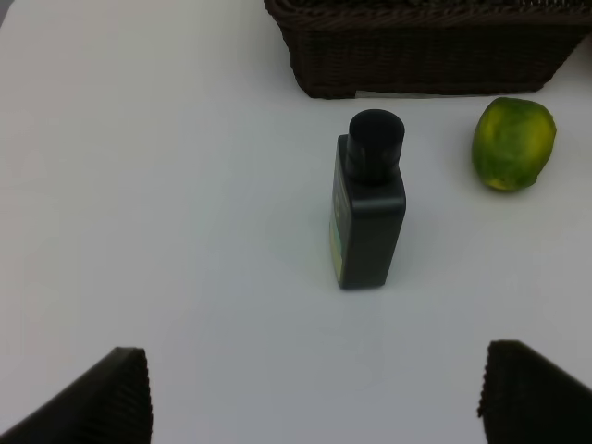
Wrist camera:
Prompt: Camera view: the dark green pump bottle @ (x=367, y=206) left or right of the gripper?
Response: right

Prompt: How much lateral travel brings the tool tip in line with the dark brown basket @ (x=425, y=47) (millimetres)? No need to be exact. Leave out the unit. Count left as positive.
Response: -104

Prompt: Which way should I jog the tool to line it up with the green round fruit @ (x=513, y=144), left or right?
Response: right

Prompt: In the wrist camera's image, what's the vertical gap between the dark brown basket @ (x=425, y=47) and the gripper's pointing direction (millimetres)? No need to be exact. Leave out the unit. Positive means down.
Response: -27

